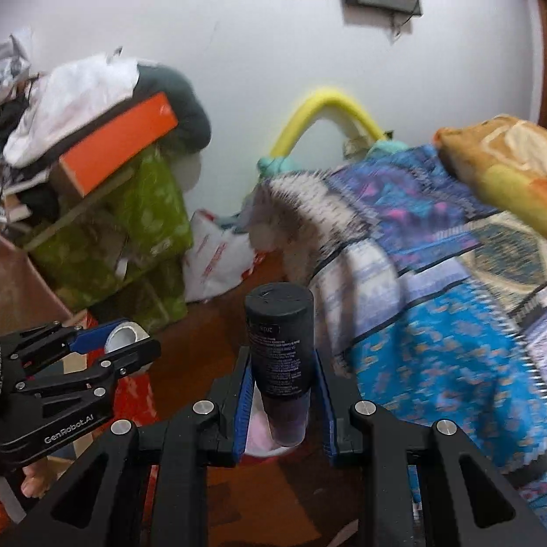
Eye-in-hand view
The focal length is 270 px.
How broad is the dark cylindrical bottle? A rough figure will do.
25 mm
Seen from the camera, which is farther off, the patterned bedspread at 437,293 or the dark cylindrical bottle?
the patterned bedspread
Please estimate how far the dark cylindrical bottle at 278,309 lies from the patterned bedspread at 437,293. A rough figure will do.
287 mm
